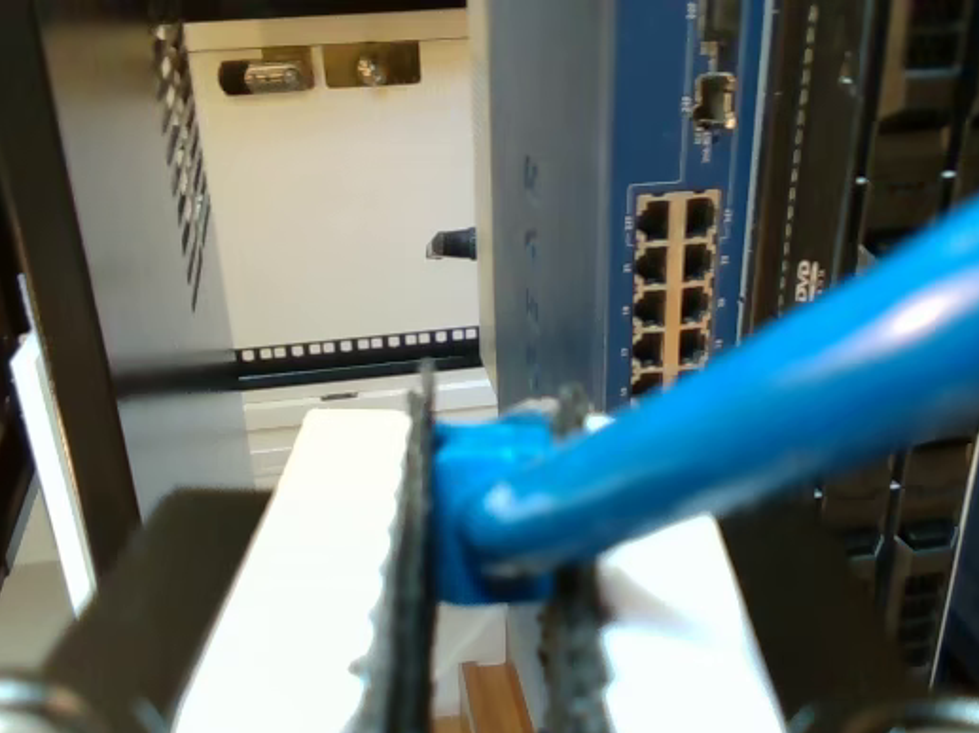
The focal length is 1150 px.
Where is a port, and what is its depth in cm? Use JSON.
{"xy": [714, 86], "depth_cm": 33.1}
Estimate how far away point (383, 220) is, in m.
2.90
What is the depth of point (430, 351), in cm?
111.2
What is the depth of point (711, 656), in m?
0.07
